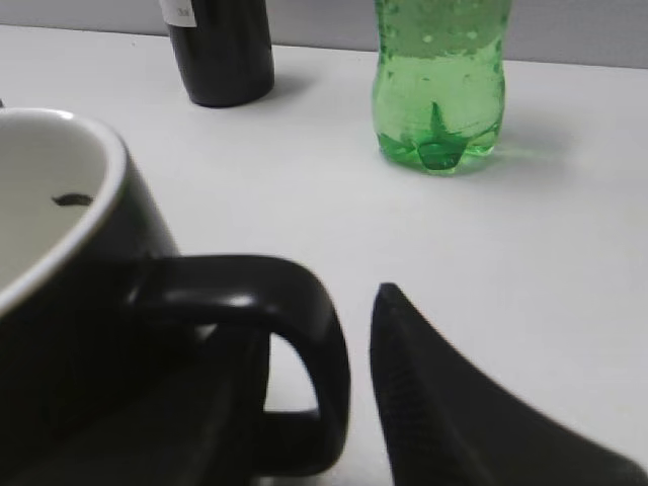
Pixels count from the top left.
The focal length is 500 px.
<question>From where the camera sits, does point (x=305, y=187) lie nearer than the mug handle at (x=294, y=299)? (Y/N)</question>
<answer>N</answer>
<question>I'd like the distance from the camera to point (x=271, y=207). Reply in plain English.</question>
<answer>Point (x=271, y=207) sits about 21.9 centimeters away.</answer>
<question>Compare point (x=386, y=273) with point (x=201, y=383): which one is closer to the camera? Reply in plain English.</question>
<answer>Going with point (x=201, y=383).</answer>
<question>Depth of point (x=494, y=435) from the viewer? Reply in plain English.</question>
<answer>Maybe 6.5 centimeters.</answer>
